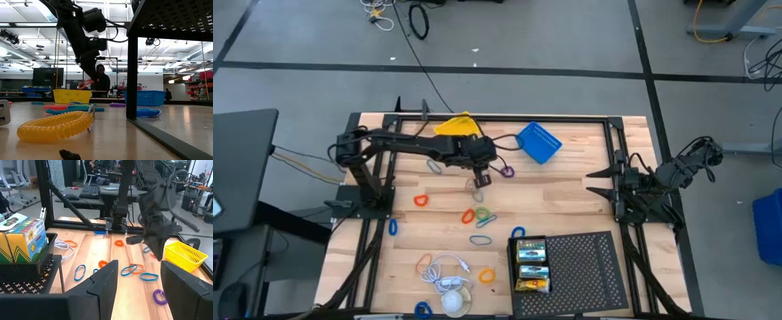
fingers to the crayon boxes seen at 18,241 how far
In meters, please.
roughly 0.205 m
